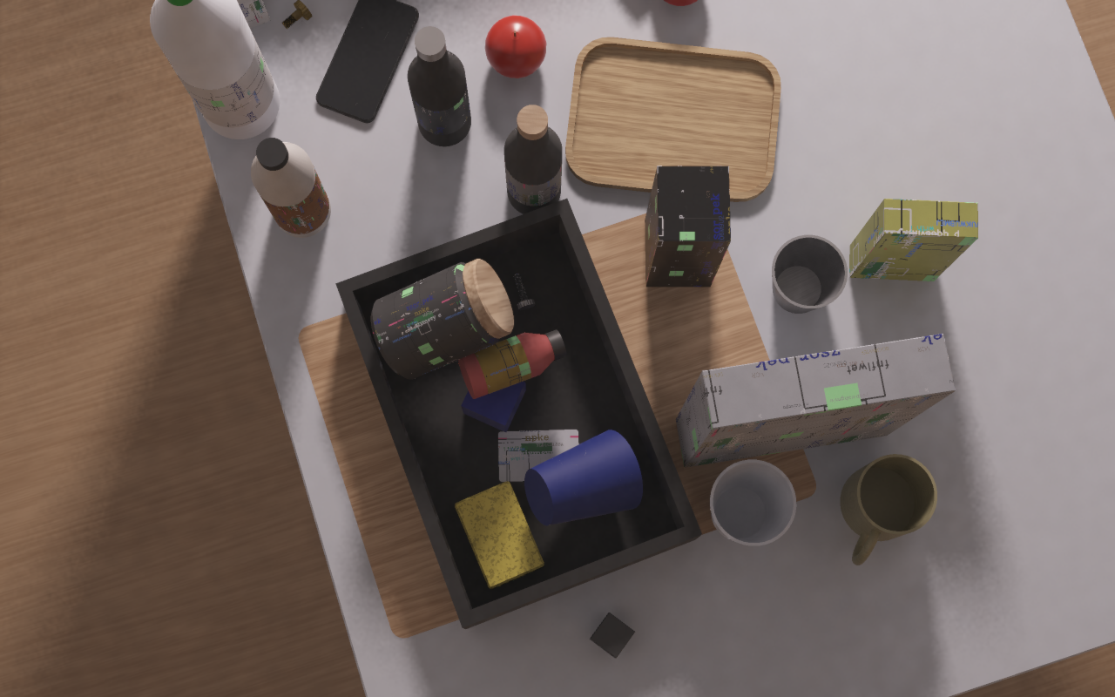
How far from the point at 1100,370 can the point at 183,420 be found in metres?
1.368

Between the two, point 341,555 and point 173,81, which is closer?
point 341,555

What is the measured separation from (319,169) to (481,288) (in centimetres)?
30.6

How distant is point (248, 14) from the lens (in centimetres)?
172.7

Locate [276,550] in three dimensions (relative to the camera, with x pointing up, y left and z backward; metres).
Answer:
(-0.306, 0.426, -2.362)

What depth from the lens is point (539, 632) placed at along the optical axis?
1633mm

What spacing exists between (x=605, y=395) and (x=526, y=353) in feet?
0.422

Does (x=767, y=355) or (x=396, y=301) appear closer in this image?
(x=396, y=301)

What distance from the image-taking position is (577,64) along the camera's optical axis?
5.720 feet

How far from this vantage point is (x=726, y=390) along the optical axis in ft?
4.570

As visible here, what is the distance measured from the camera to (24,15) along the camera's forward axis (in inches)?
99.49

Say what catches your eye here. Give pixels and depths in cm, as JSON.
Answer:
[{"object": "bolt", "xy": [297, 14], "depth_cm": 174.8}, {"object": "bottle", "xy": [510, 362], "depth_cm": 159.0}]

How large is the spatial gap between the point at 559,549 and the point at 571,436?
12.1 centimetres

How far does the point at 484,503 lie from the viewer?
1.628 metres

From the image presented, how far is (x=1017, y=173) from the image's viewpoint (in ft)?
5.696

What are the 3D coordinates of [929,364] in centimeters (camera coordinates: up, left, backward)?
(-1.4, -33.5, -139.9)

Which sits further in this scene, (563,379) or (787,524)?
(563,379)

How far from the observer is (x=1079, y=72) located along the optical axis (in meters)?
1.760
